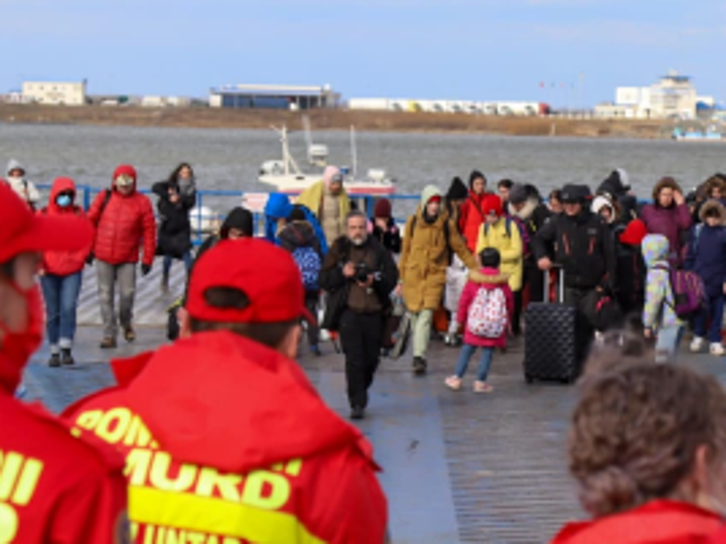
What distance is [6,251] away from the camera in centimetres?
291

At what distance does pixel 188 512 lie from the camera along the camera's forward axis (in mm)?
3596

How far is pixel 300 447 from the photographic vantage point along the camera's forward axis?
141 inches

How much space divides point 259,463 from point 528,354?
41.5 ft

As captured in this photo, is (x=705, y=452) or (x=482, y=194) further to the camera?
(x=482, y=194)

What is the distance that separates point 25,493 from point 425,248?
13.6 m

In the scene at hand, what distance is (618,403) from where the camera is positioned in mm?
2771

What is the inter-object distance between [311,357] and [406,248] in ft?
6.14

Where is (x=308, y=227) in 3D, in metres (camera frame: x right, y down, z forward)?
(-0.47, -0.39, 15.74)

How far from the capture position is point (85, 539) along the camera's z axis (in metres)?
2.70

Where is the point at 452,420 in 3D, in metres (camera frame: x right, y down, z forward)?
(0.72, 1.19, 14.42)

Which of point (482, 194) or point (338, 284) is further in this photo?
point (482, 194)

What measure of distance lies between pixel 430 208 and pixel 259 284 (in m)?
12.6

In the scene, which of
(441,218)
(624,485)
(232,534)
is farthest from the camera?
(441,218)

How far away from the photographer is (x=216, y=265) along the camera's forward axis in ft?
13.1

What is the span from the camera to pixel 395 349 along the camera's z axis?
1786cm

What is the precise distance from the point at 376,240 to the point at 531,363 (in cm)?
254

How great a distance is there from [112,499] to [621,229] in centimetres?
1422

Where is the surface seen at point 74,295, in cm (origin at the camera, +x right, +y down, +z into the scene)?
(-255, 20, 1605)

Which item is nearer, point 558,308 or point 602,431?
point 602,431

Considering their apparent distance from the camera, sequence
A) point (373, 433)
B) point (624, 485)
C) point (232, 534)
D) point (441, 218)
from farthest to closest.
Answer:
point (441, 218) > point (373, 433) > point (232, 534) > point (624, 485)

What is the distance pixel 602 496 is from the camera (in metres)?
2.74

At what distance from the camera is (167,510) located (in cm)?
362
